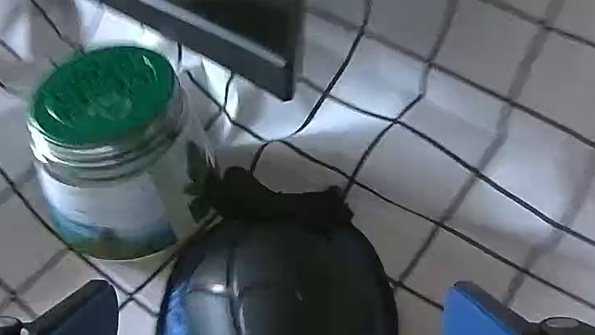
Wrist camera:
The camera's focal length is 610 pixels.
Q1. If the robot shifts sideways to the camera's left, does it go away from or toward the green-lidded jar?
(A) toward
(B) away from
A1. A

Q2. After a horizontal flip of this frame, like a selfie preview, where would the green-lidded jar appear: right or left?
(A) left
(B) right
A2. B

